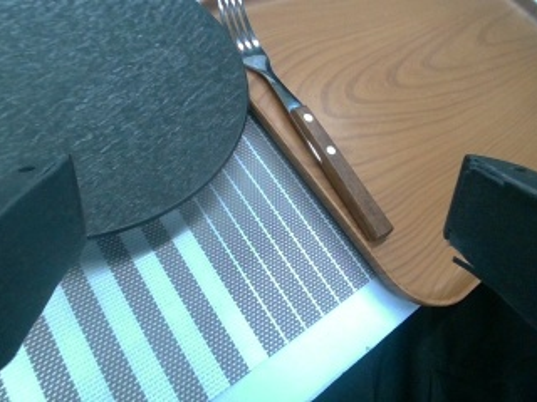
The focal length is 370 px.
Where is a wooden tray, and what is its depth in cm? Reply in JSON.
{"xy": [435, 79], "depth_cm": 30.2}
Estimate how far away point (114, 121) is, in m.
0.203
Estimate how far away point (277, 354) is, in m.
0.178
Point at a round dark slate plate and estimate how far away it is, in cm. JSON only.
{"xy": [99, 79], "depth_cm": 21.6}
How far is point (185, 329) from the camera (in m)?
0.173
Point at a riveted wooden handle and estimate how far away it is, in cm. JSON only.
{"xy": [368, 215], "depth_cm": 21.3}
